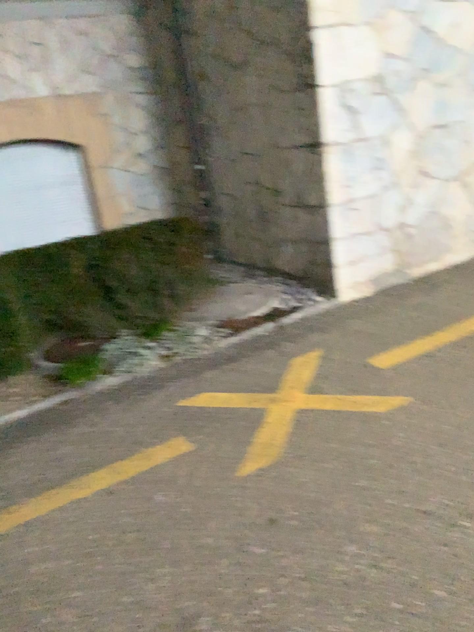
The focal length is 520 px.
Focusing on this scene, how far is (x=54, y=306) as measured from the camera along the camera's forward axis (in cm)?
388

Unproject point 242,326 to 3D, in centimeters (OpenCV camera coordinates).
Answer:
(4, 12, 386)

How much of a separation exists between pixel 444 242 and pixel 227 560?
3.23 metres

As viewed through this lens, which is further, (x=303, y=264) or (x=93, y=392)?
(x=303, y=264)

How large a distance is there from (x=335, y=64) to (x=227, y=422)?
257 centimetres

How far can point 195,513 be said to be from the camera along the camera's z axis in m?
2.12

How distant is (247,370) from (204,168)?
2.46 m

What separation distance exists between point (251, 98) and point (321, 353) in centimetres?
208

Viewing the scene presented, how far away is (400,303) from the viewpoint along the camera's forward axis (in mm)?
3932

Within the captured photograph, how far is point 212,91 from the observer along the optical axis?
4.52m

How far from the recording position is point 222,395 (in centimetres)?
278

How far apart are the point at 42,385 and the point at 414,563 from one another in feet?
7.95

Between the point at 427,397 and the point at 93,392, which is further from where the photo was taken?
the point at 93,392

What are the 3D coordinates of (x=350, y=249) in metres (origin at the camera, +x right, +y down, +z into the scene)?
(0.89, -0.46, 4.05)

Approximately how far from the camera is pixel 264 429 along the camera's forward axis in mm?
2408

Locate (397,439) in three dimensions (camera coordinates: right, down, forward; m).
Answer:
(0.73, 0.59, 2.38)

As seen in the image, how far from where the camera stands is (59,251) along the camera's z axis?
4.18m

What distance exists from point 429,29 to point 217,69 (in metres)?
1.65

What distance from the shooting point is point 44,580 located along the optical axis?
1.92 meters

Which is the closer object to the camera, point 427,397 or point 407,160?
point 427,397

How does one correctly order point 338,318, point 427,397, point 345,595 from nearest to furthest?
point 345,595, point 427,397, point 338,318

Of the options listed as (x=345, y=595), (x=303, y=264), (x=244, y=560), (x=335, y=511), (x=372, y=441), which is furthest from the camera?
(x=303, y=264)

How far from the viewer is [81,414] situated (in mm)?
3053
